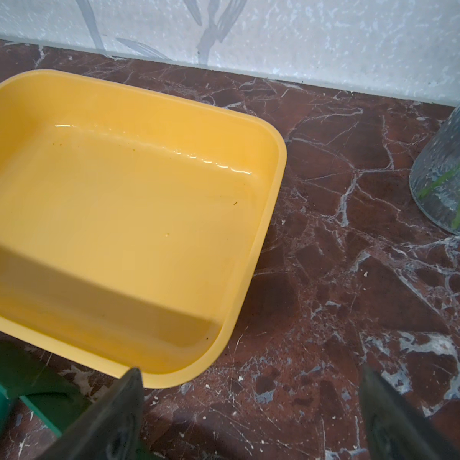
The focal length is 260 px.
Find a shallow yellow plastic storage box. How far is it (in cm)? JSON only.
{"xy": [82, 209], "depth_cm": 30.9}
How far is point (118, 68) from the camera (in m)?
0.434
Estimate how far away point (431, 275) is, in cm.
27.5
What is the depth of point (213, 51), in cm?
44.6
